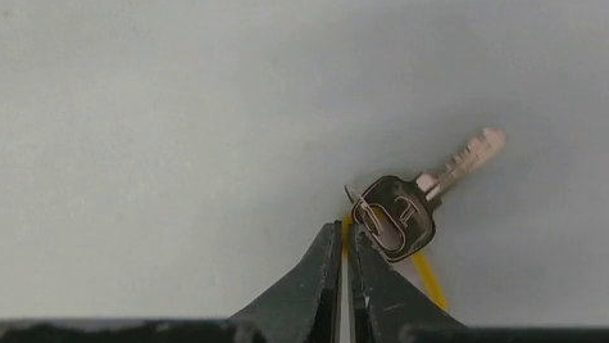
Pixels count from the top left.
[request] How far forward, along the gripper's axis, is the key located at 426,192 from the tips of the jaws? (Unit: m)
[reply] 0.011 m.
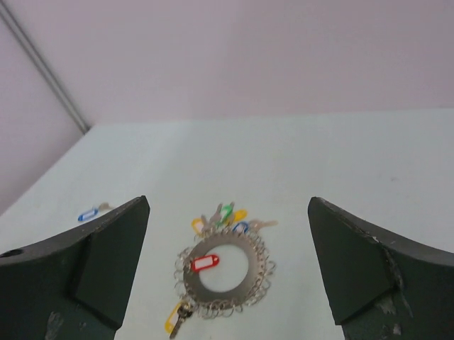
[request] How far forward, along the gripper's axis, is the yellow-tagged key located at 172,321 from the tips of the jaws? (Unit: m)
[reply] 0.006 m.
